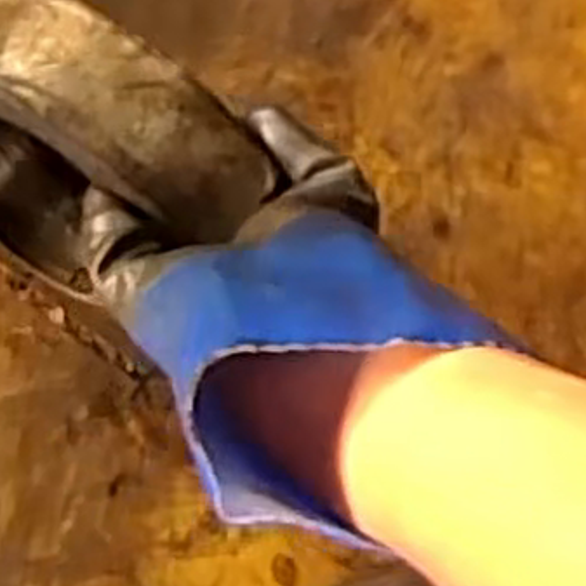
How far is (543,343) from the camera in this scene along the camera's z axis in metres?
0.694

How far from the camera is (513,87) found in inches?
27.14

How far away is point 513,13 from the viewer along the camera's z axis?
690 millimetres

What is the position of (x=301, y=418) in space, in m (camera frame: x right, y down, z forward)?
(0.003, 0.039, 0.395)

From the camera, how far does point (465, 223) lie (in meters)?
0.681

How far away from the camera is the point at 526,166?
0.680 m

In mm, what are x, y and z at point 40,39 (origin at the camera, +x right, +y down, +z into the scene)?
(-105, -105, 499)

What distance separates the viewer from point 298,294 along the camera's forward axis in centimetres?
40.2

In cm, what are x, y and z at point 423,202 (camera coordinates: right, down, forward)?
(7.2, -5.0, 68.3)

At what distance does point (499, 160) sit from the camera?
2.234 ft

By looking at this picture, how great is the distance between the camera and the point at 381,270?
40.6 centimetres

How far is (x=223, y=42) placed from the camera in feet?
2.264

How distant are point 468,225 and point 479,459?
1.210ft
